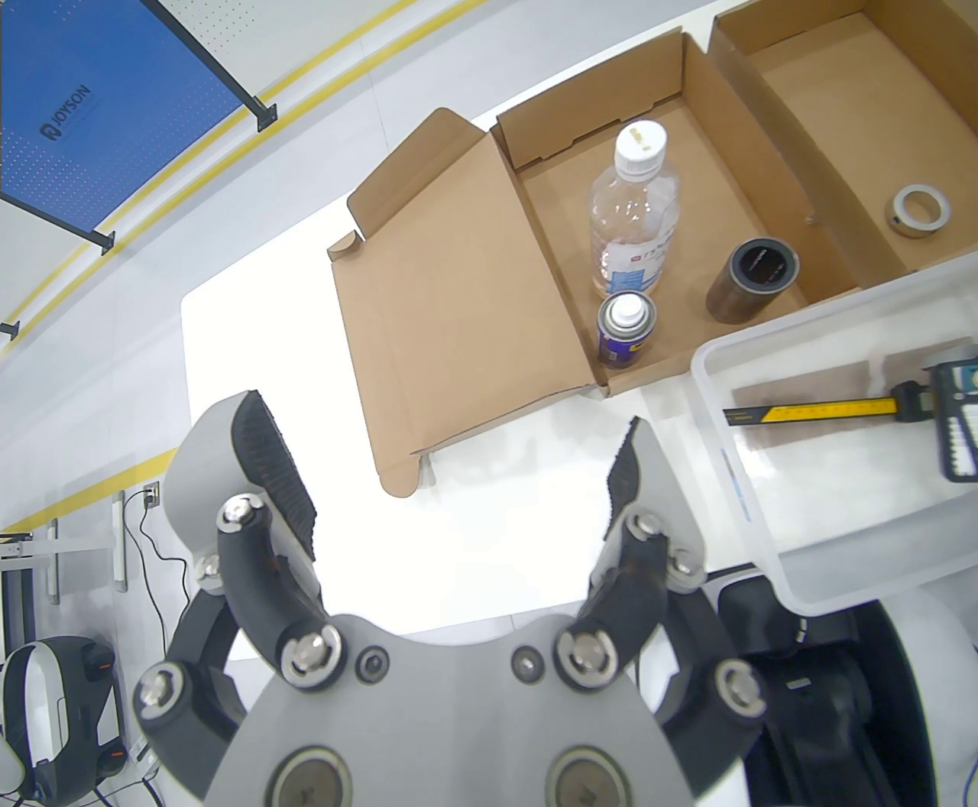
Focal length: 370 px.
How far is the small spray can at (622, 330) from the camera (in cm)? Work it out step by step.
Real span ≈ 4.2 cm
Opposite edges: (597, 330), (653, 330)
Span in the image = 653 - 597 = 56 px
Distance from the camera = focal length * real span / span in the image = 370 * 4.2 / 56 = 27.8 cm
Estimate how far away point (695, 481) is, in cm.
34.0
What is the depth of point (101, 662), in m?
1.577
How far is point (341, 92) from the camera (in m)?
1.757
